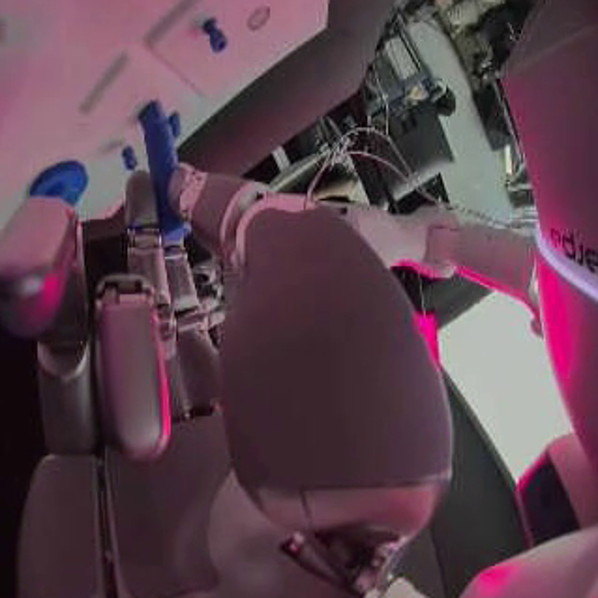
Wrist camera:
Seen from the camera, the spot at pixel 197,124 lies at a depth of 11 inches.
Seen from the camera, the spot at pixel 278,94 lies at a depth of 14 inches.
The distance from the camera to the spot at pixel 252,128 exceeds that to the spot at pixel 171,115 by 8 inches.
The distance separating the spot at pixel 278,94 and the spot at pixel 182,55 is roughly 9 inches.
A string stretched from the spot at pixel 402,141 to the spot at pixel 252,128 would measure 50 inches.
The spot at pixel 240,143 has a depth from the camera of 17 inches.
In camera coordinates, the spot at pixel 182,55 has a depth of 6 inches.
